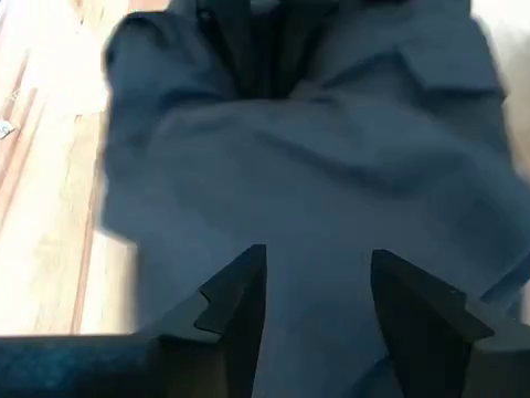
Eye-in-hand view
The off-center distance of the dark grey garment at pixel (412, 106) from the gripper centerline is 2.2 inches right.
For the jaws to point directly at the dark grey garment at pixel (412, 106), the camera frame direction is up.
The gripper's remaining advance to be level with the dark grey garment at pixel (412, 106) is 3.9 inches.
